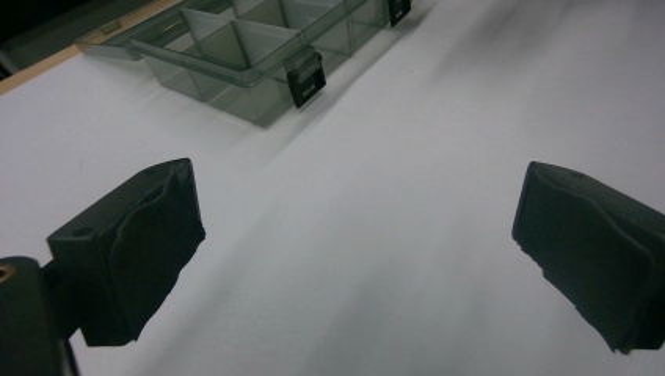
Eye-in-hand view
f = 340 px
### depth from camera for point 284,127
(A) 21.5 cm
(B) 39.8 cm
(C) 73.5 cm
A

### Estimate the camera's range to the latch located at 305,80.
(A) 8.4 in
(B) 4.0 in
A

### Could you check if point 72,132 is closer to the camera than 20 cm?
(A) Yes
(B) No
B

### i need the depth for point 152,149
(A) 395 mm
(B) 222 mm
B

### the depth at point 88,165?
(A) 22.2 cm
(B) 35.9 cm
A

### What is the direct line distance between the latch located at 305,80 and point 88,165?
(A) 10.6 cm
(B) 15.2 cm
B

